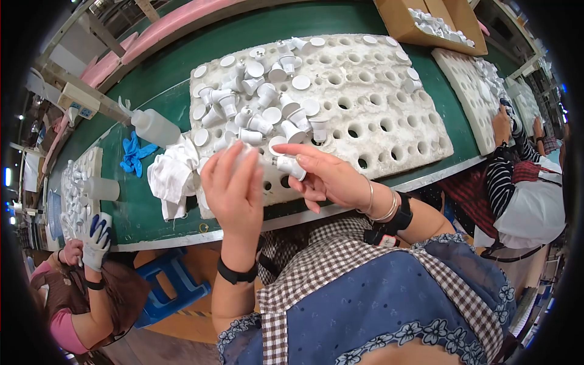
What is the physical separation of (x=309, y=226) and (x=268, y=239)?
143 millimetres

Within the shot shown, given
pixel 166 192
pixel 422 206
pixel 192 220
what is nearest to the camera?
pixel 422 206

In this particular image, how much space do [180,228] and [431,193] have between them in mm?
916

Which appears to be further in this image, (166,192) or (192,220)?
(192,220)

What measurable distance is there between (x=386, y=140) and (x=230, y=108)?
11.47 inches

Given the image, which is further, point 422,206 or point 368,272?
point 422,206

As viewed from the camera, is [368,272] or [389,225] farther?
[389,225]

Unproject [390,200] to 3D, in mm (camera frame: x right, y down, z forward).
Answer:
(142, 27, 243)

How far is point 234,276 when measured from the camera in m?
0.255

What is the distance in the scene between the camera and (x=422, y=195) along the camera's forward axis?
2.434 feet

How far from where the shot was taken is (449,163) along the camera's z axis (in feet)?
1.096

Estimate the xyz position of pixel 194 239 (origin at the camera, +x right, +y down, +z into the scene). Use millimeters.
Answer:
(-204, 121, 339)

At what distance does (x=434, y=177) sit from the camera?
33.3 centimetres

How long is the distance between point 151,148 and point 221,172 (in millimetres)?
307

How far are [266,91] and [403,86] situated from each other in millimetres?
312

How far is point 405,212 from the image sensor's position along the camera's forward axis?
9.91 inches

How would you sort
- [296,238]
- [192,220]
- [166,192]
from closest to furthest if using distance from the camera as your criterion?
[166,192], [192,220], [296,238]

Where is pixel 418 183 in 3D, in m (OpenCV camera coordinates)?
(0.272, 0.003, 0.335)

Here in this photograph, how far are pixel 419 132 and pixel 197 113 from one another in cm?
46.0

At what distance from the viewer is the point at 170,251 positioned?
0.904m

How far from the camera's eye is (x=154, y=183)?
296 millimetres

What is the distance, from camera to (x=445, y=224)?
252 millimetres

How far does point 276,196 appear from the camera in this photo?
1.013 feet
